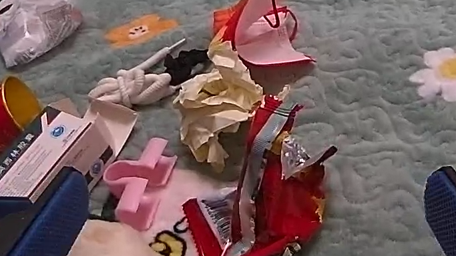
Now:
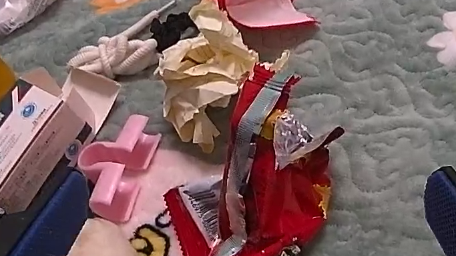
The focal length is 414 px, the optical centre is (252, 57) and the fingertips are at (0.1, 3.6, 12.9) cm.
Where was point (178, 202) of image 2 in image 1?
[195, 210]
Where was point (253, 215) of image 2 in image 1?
[262, 218]
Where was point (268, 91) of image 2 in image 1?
[277, 116]
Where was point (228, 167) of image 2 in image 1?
[243, 178]
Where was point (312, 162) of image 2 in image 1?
[310, 176]
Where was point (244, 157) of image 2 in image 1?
[257, 169]
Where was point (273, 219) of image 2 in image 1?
[278, 222]
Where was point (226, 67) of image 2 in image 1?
[236, 99]
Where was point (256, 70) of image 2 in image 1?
[266, 100]
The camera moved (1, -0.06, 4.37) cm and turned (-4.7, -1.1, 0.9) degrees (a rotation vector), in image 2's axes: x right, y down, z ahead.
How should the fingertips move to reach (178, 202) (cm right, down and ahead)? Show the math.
Same point in image 1: (195, 210)
Lens distortion: small
Corrected for the turn = (195, 210) rotated by (4.7, 1.1, -0.9) degrees = (207, 173)
Shift in x = 207 − 178 = 29 px
Pixels from centre = 207 − 252 = -45 px
Depth = (focal length × move right − pixels from centre × move ahead) ÷ shift = (414 × 1 − (-45) × 4.37) ÷ 29 = (414 − (-196.65)) ÷ 29 = 610.65 ÷ 29 = 21.1 cm
Right of the camera ≈ -4.0 cm
Down from the camera ≈ 7.8 cm
Offset = (right, down, depth) − fingertips = (-4.0, 7.8, 21.1) − (0.1, 3.6, 12.9) = (-4.1, 4.2, 8.2) cm
Between the fingers? no
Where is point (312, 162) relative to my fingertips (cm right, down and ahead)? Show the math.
Same point in image 1: (310, 176)
Lens distortion: too large to triangulate
Depth by eye ≈ 19.0 cm
Right of the camera ≈ 2.8 cm
Down from the camera ≈ 5.0 cm
Offset = (right, down, depth) − fingertips = (2.8, 5.0, 19.0) − (0.1, 3.6, 12.9) = (2.7, 1.4, 6.1) cm
Between the fingers? no
